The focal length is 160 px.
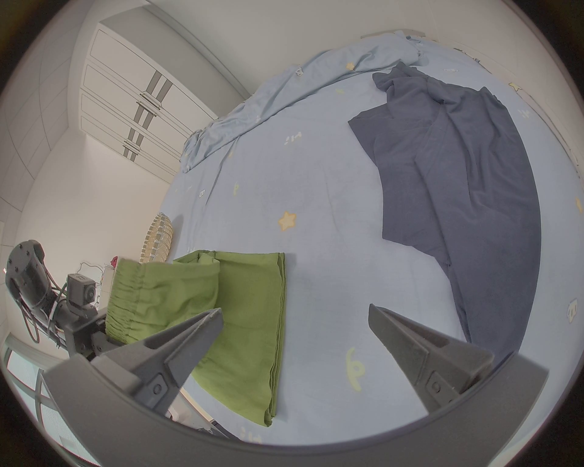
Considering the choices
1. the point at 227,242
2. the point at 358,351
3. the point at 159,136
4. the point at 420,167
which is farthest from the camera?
the point at 159,136

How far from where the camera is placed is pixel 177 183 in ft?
3.059

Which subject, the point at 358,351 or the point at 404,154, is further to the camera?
the point at 404,154

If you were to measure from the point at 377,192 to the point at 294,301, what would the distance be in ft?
0.641

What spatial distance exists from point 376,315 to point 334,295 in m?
0.113

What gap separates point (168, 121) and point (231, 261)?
162.4 centimetres

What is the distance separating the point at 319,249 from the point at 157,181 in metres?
2.807

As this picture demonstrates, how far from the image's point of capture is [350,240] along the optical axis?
0.202 m

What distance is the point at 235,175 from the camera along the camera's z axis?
1.459 feet

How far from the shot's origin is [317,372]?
0.510 ft

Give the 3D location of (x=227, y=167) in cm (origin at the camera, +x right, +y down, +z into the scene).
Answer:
(-22.4, -23.4, 50.5)

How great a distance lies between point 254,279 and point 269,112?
0.582 meters

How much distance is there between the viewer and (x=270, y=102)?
1.597ft

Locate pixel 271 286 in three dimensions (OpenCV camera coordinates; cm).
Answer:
(-2.9, 8.0, 23.3)

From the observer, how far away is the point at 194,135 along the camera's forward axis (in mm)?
929

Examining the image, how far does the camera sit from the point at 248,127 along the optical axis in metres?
0.553

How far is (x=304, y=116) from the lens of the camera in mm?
387

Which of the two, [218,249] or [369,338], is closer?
[369,338]

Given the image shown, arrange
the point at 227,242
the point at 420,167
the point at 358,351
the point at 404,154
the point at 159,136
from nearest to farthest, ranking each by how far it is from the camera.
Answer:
the point at 358,351 < the point at 420,167 < the point at 404,154 < the point at 227,242 < the point at 159,136

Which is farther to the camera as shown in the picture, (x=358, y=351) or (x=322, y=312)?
(x=322, y=312)

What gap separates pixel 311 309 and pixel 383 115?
14.60 inches

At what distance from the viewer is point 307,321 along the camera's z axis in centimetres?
19.0

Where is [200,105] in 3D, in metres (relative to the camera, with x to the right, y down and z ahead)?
(-0.708, -1.006, 0.903)
